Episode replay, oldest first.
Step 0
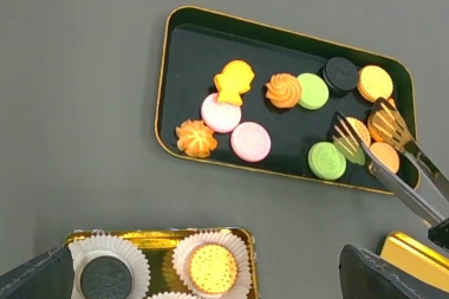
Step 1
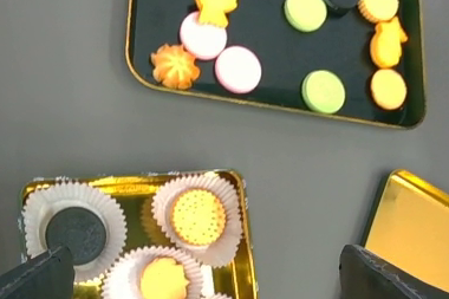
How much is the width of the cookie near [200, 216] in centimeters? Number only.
4.8
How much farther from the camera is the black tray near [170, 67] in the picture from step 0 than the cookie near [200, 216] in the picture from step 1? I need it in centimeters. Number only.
11.8
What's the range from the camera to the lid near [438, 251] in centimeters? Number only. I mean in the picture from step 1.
48.2
